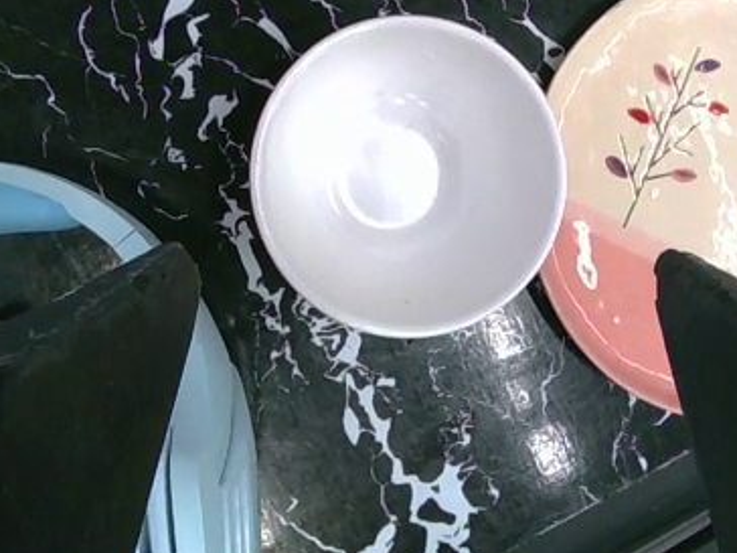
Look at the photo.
> Compared to 8 inches, is the white bowl at column 407, row 152 wider?
A) Yes B) No
B)
> how far between the pink-and-cream plate at column 735, row 126 and the white bowl at column 407, row 152
A) 6 inches B) 3 inches
A)
